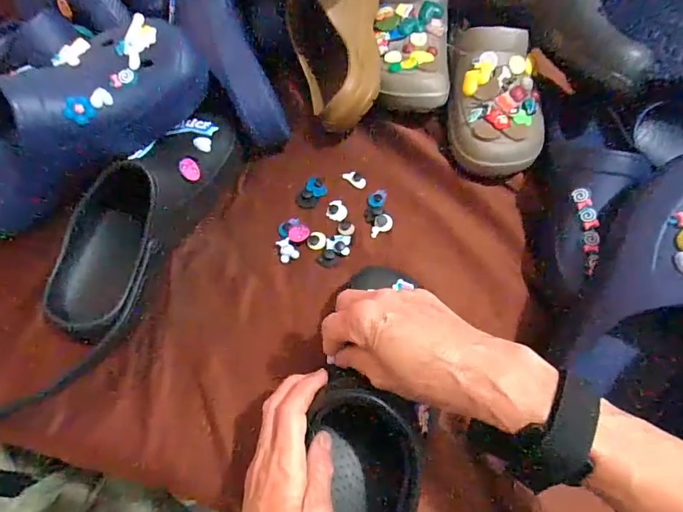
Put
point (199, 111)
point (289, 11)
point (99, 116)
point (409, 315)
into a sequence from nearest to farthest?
point (409, 315), point (99, 116), point (199, 111), point (289, 11)

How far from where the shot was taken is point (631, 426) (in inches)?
9.13

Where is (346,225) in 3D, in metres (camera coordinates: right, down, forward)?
(0.005, -0.035, 0.492)

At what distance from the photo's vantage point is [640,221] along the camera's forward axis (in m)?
0.375

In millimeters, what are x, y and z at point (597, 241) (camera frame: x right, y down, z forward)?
(238, -13, 406)

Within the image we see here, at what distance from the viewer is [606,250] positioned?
1.295 feet

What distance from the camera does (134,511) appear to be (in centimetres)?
74.4

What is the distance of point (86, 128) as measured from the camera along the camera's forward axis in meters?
0.414

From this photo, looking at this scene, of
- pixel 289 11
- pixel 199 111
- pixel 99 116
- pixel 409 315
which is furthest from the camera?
pixel 289 11

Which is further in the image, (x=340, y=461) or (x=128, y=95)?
(x=128, y=95)

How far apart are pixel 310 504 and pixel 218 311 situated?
21.9cm

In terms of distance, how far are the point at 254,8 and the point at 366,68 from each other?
0.170 metres

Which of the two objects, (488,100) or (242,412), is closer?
(242,412)

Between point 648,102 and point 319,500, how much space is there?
1.774 feet

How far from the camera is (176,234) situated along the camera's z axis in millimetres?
477

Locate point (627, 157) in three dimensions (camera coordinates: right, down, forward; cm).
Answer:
(28.0, -9.7, 42.7)

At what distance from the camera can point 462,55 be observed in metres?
0.533

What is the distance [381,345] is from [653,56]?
1.652 feet

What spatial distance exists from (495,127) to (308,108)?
0.752 ft

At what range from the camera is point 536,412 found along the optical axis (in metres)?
0.232

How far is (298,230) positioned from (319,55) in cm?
23.7

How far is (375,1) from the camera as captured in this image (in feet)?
1.815

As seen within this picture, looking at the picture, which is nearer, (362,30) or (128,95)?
(128,95)
